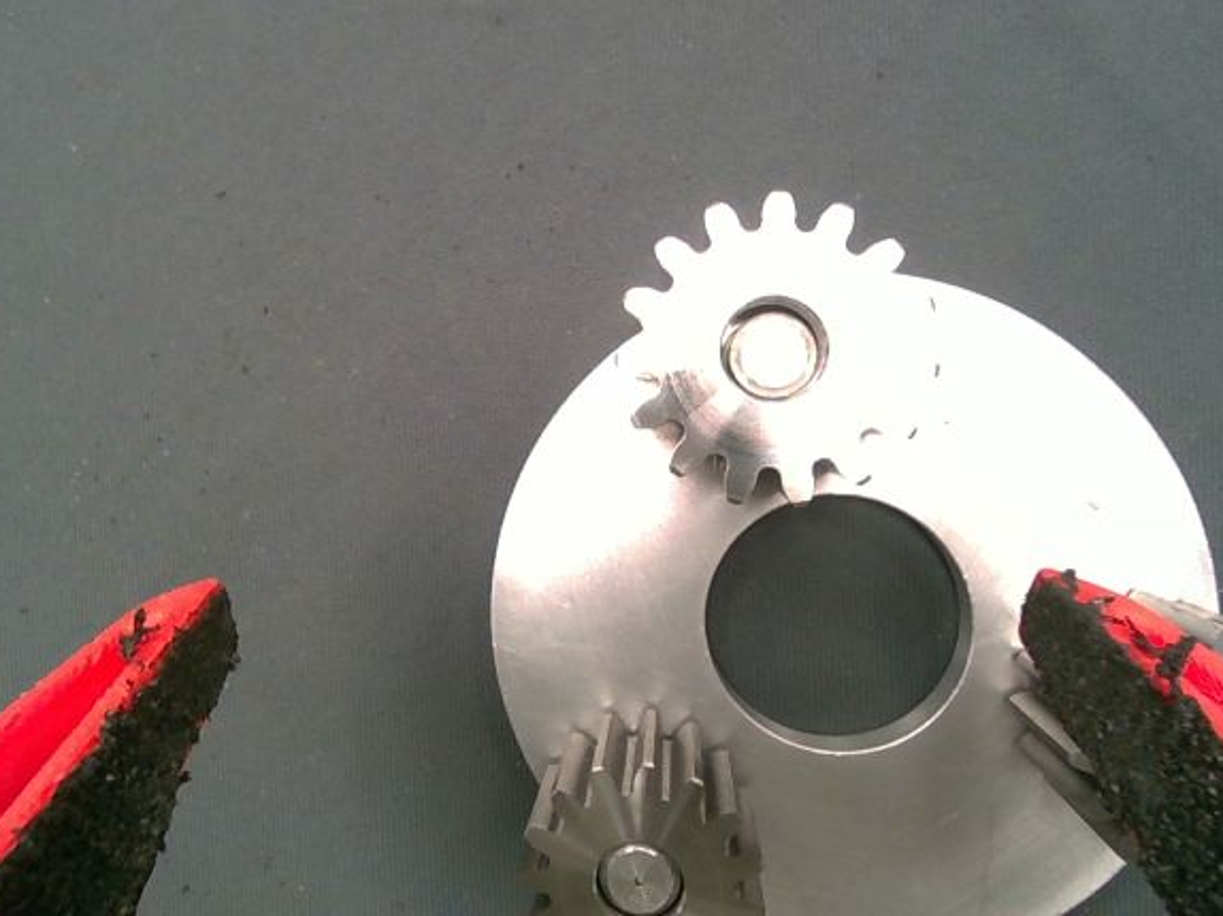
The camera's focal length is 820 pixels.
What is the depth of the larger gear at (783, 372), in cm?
12.3
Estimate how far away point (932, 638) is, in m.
0.160
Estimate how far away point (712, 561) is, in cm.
15.9
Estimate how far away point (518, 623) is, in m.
0.163
